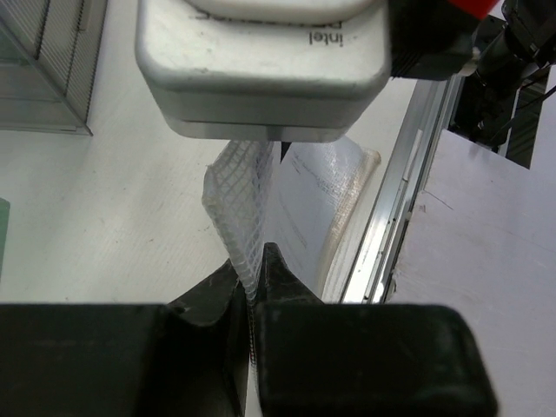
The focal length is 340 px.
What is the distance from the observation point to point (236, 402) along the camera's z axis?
79mm

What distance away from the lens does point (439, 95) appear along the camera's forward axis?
1.434 ft

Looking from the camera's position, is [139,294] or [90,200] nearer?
[139,294]

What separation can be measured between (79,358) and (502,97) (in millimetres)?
541

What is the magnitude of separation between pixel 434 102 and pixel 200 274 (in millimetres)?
359

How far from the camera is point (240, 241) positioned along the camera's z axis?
9.2cm

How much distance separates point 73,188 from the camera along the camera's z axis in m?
0.355

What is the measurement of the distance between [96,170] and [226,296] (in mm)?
335

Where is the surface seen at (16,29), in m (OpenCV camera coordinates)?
(-0.183, -0.131, 0.243)

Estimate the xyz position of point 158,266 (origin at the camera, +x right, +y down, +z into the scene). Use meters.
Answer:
(-0.112, 0.054, 0.339)

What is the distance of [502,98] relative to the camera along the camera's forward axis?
438mm

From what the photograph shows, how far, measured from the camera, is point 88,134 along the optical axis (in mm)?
372

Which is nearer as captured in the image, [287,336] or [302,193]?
[287,336]

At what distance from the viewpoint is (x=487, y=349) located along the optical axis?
345mm

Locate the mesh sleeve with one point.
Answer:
[252,199]

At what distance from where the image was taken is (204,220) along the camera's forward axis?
357 millimetres

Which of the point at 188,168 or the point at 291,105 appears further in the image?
the point at 188,168
